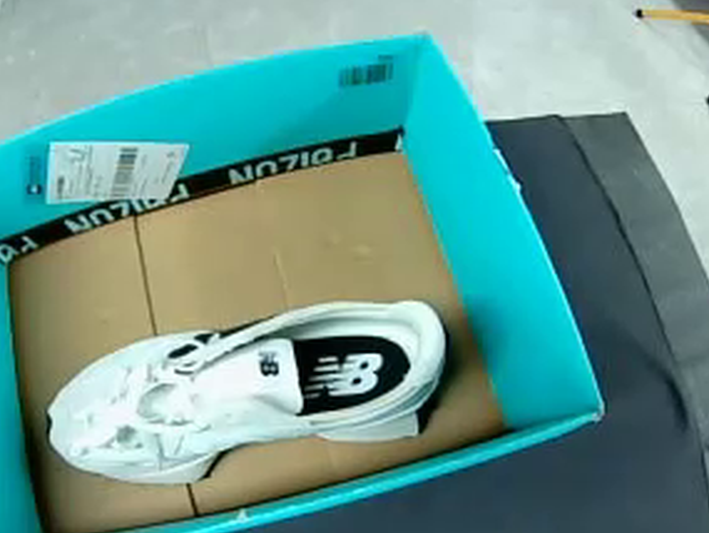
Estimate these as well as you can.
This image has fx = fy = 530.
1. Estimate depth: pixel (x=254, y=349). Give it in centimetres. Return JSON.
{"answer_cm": 31.7}
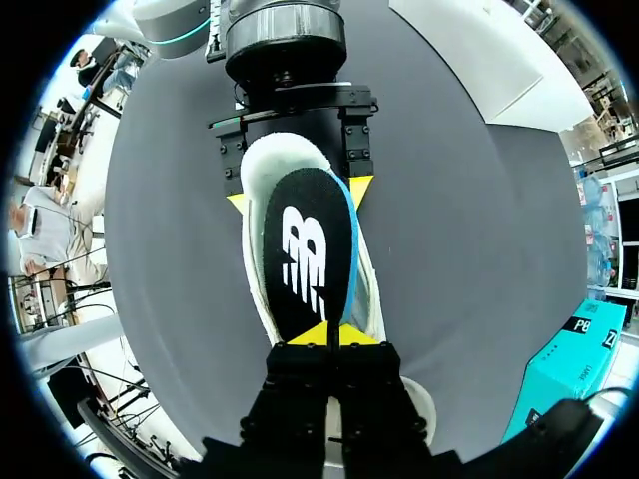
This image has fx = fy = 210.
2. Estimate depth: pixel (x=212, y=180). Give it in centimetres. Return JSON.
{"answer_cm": 20.9}
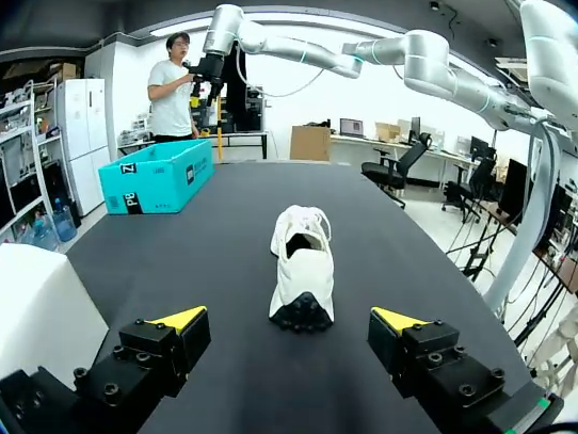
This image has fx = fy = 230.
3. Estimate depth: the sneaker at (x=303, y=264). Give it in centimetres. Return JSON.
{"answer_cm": 25.3}
